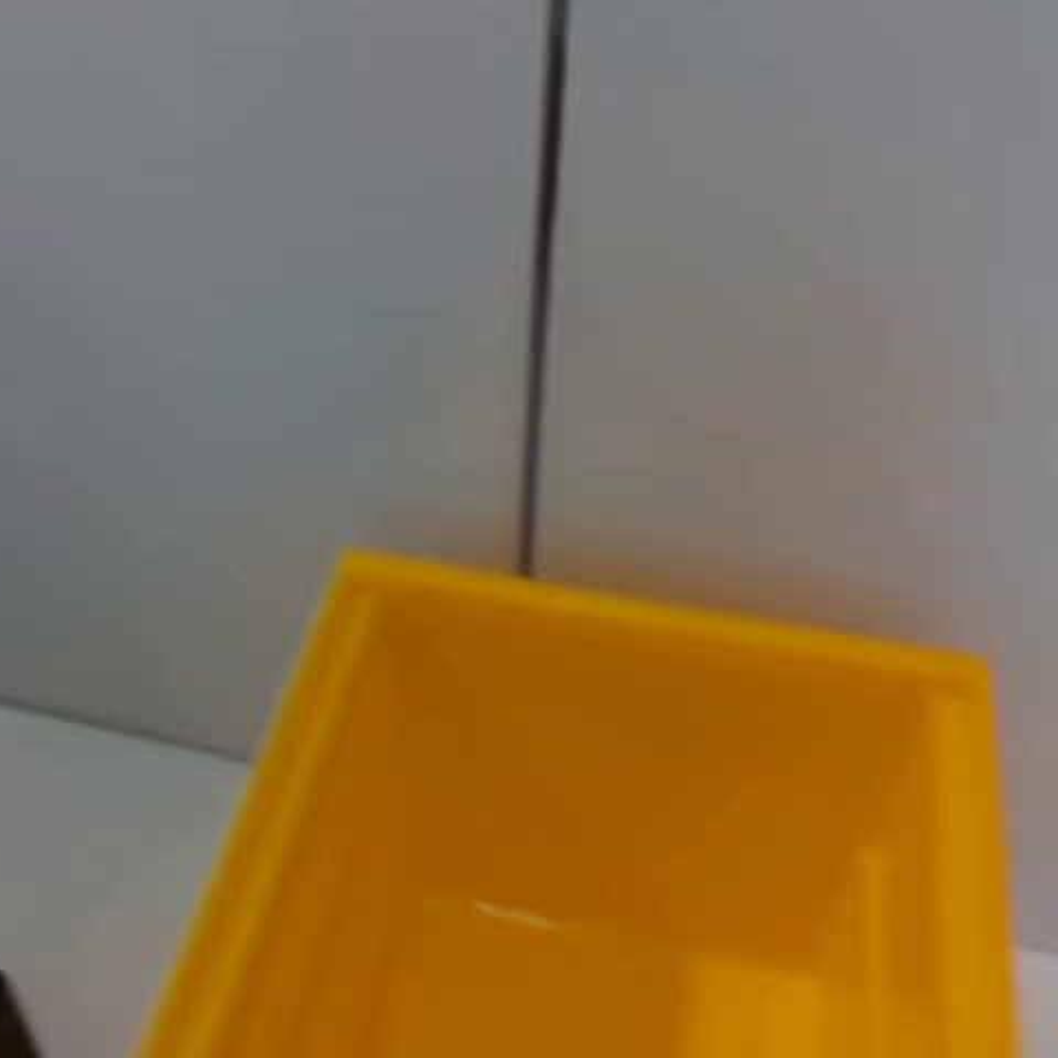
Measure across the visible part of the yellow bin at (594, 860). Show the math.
Physical span: about 15.0 cm
Edge pixels: (241, 805), (999, 805)
Span in pixels = 999 - 241 = 758 px
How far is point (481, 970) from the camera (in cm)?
35.6
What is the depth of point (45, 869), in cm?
38.9
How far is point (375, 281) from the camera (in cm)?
28.0
